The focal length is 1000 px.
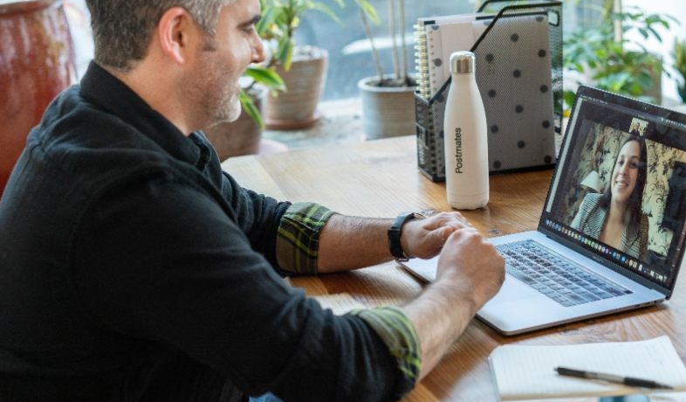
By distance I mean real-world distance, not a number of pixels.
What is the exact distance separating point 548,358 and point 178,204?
45 cm

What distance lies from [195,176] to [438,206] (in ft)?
2.21

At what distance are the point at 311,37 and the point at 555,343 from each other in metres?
2.59

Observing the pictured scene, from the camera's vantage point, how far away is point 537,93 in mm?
1854

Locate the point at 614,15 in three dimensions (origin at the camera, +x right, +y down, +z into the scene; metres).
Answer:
(0.88, -0.60, 3.20)

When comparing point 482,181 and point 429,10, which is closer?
point 482,181

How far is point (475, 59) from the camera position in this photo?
1.78 metres

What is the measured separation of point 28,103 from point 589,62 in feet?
5.63

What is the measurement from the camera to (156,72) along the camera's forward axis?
1211 millimetres

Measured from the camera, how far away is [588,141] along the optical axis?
1448 mm

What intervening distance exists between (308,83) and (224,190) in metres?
2.04

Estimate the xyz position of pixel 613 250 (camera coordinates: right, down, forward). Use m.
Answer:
(0.37, 0.07, 1.37)

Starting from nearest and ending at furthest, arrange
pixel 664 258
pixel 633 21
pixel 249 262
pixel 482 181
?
pixel 249 262
pixel 664 258
pixel 482 181
pixel 633 21

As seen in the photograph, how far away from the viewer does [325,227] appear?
1525mm

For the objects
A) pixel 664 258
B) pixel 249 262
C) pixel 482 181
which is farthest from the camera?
pixel 482 181

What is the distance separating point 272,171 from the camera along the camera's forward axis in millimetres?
1968

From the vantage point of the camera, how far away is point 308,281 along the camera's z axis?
1486 mm

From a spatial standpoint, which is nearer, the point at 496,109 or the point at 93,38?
the point at 93,38

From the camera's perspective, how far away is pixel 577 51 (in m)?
3.16

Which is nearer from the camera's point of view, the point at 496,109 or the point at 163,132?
the point at 163,132

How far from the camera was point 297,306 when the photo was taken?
3.52ft

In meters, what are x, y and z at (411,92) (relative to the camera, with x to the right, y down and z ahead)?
(0.23, -0.36, 3.30)

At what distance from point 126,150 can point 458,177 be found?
731mm
